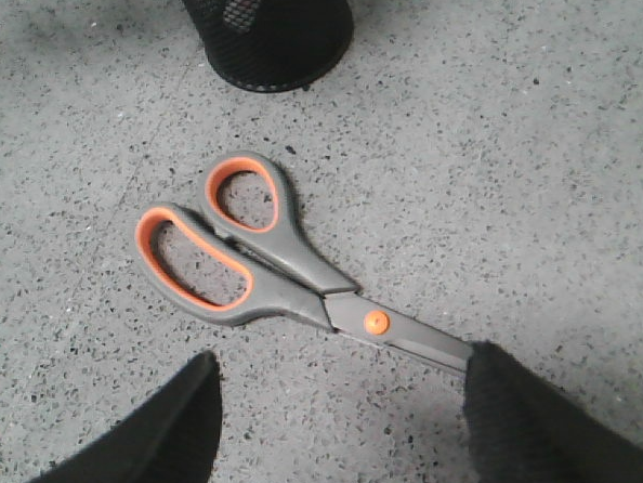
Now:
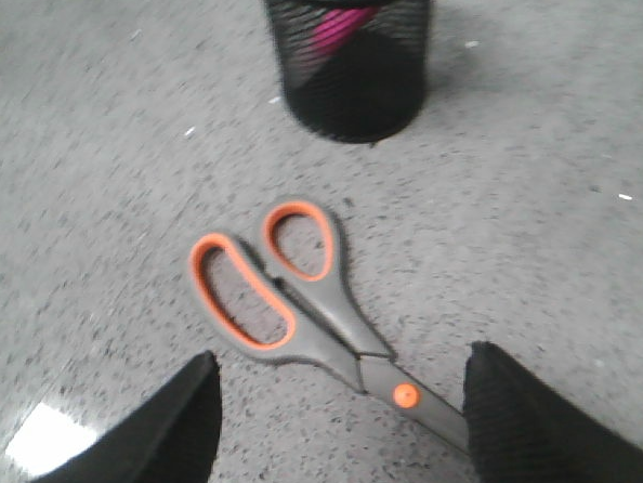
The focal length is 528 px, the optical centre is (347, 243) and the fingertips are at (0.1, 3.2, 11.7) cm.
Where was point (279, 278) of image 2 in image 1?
[231, 238]
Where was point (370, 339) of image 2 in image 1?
[332, 276]
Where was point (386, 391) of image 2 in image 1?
[357, 323]
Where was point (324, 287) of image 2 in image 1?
[277, 236]
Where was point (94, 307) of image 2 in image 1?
[52, 308]
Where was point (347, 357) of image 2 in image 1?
[311, 298]
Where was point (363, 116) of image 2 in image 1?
[290, 58]
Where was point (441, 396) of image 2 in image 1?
[412, 317]
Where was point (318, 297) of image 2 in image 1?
[273, 247]
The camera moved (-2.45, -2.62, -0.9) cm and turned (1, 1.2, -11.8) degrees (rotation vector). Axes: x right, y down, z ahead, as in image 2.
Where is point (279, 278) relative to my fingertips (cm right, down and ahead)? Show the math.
In image 1: (231, 238)
Lens distortion: small
Corrected for the turn = (231, 238) rotated by (-1, -1.2, 11.8) degrees = (222, 222)
Shift in x = 222 − 279 = -57 px
Pixels from centre = 222 − 347 = -125 px
Depth = (focal length × move right − pixels from centre × move ahead) / shift = (528 × (-2.45) − (-125) × (-0.9)) / (-57) = (-1293.6 − 112.5) / (-57) = -1406.1 / (-57) = 24.7 cm
Right of the camera = (x − centre x) × depth / focal length = (279 − 347) × 24.7 / 528 = -3.2 cm
Down from the camera = (y − centre y) × depth / focal length = (278 − 243) × 24.7 / 528 = 1.6 cm
From the fingertips = (right, down, depth) − fingertips = (-3.2, 1.6, 24.7) − (0.1, 3.2, 11.7) = (-3.3, -1.6, 13.0) cm
Between the fingers? no
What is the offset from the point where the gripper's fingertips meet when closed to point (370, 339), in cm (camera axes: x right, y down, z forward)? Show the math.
In image 1: (332, 276)
Lens distortion: small
Corrected for the turn = (332, 276) rotated by (-1, -1.2, 11.8) degrees = (314, 280)
Shift in y = 280 − 339 = -59 px
Pixels from centre = 280 − 243 = 37 px
Depth = (focal length × move down − pixels from centre × move ahead) / shift = (528 × (-2.62) − 37 × (-0.9)) / (-59) = (-1383.36 − (-33.3)) / (-59) = -1350.06 / (-59) = 22.9 cm
Right of the camera = (x − centre x) × depth / focal length = (370 − 347) × 22.9 / 528 = 1.0 cm
Down from the camera = (y − centre y) × depth / focal length = (339 − 243) × 22.9 / 528 = 4.2 cm
From the fingertips = (right, down, depth) − fingertips = (1.0, 4.2, 22.9) − (0.1, 3.2, 11.7) = (0.9, 1.0, 11.2) cm
Between the fingers? no
